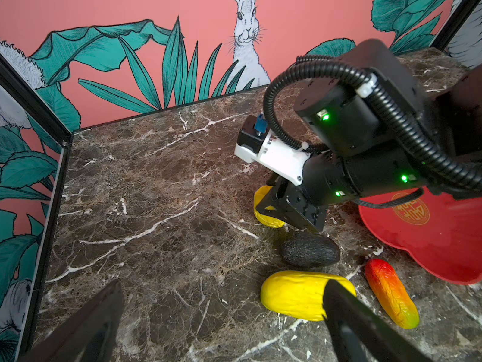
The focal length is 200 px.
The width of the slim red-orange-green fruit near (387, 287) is 1.5 inches.
